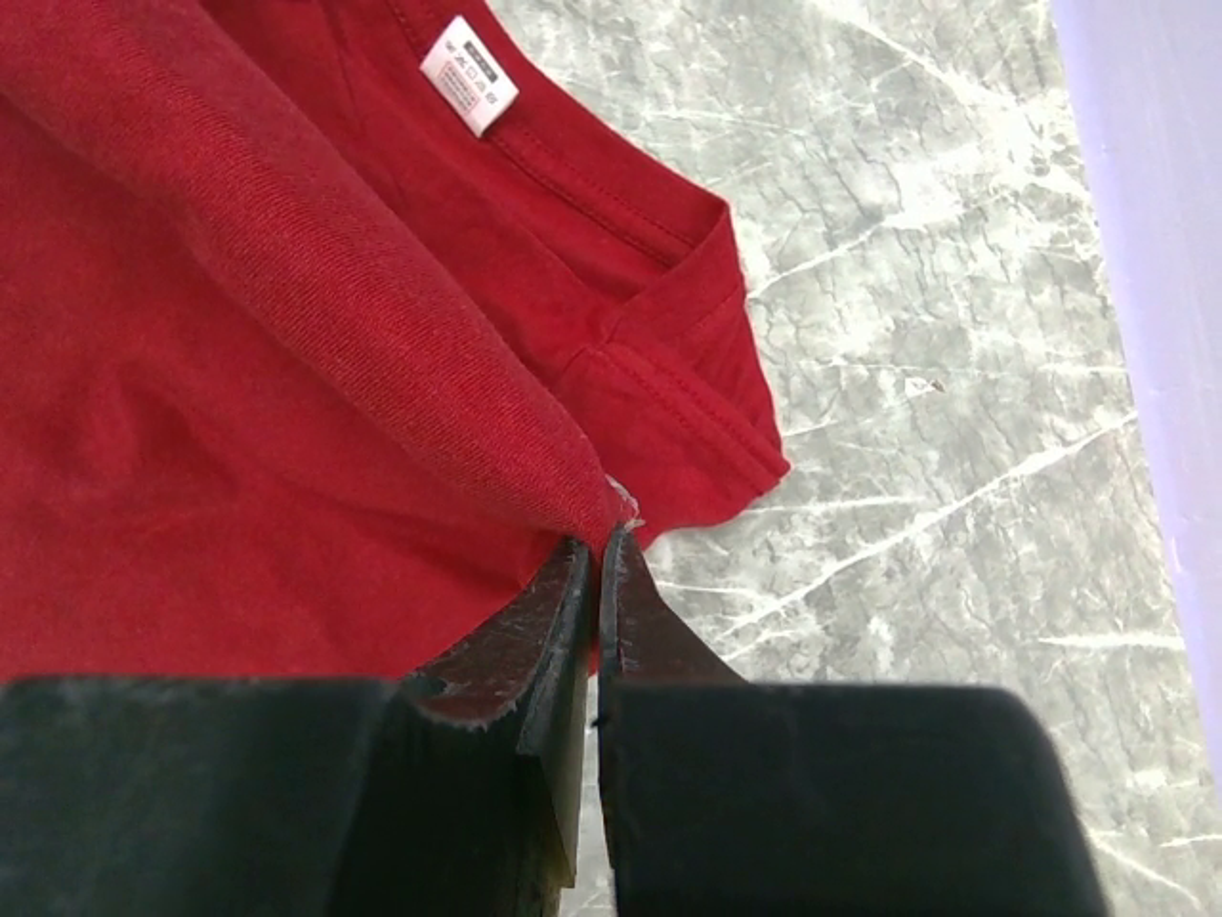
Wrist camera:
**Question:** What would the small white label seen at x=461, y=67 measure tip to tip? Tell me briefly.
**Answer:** Roughly 2.6 centimeters.

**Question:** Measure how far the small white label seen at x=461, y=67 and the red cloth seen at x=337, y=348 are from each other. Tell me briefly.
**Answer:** Looks like 10.9 centimeters.

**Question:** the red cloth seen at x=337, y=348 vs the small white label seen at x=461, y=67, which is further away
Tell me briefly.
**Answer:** That's the small white label.

